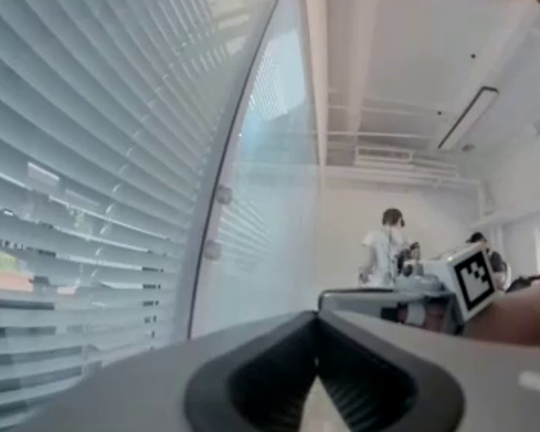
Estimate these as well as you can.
Point (351, 359) sits 8 cm from the camera.
From the look of it, point (228, 84) is 44 cm from the camera.
The estimated distance from point (427, 269) to point (153, 211) is 36 cm.
The distance from the camera to point (168, 83) exceeds that to point (427, 269) by 6 cm.
The distance of point (350, 225) from point (330, 194) is about 56 cm.
The distance from the camera to point (330, 194) comes out to 341 cm.
How much farther point (350, 225) is than point (153, 211) from the camera: 292 cm.
A straight line from point (351, 359) to point (168, 83) would be 38 cm long.
